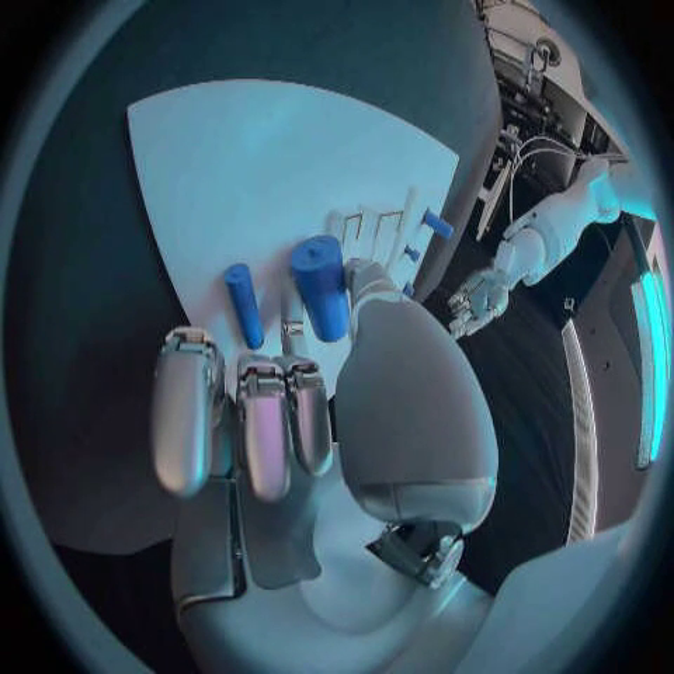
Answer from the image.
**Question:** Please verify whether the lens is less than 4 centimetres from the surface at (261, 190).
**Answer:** no

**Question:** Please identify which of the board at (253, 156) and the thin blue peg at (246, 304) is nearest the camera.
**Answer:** board

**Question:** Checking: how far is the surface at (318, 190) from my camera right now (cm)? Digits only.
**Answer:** 11.0

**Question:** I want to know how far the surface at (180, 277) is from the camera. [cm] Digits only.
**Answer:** 7.6

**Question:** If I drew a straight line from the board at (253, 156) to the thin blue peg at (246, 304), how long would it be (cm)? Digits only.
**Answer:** 6.3

